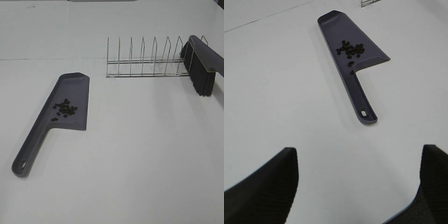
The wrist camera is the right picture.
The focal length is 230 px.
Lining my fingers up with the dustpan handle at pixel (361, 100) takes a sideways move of 0.01 meters to the right.
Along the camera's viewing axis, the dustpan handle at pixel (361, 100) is 0.42 meters out.
